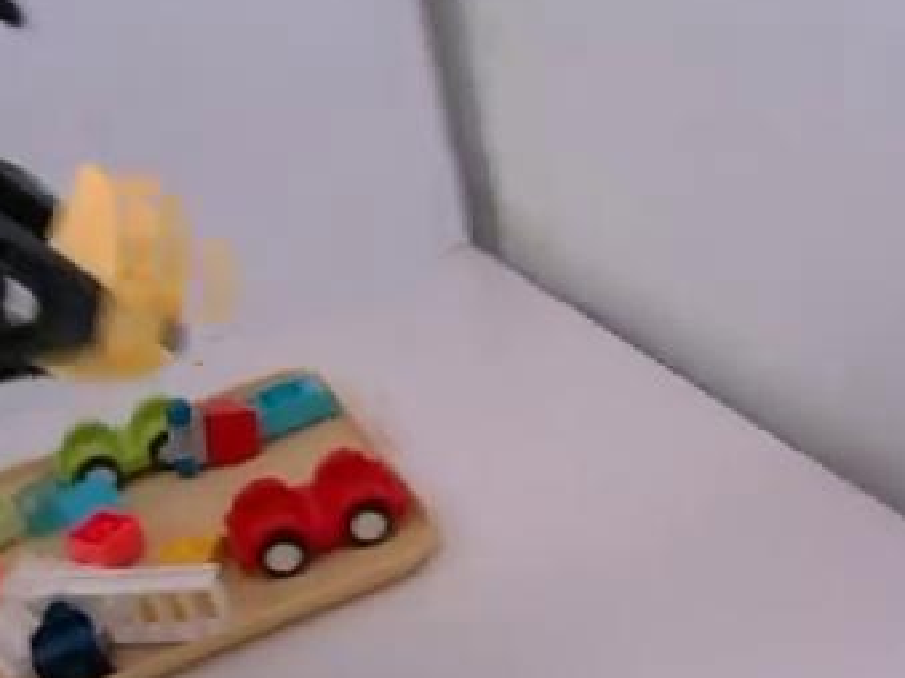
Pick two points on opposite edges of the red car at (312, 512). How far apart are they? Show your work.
True span ≈ 9.7 cm
Opposite edges: (230, 544), (400, 480)
Span in pixels = √((400 - 230)² + (544 - 480)²) = 182 px
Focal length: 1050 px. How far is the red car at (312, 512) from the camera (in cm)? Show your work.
Distance = focal length · true span / span in pixels = 1050 · 9.7 / 182 = 56.0 cm
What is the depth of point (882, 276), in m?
0.507
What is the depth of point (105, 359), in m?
0.255
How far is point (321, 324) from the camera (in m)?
0.851
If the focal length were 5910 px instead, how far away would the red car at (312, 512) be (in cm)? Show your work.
Distance = focal length · true span / span in pixels = 5910 · 9.7 / 182 = 315.0 cm
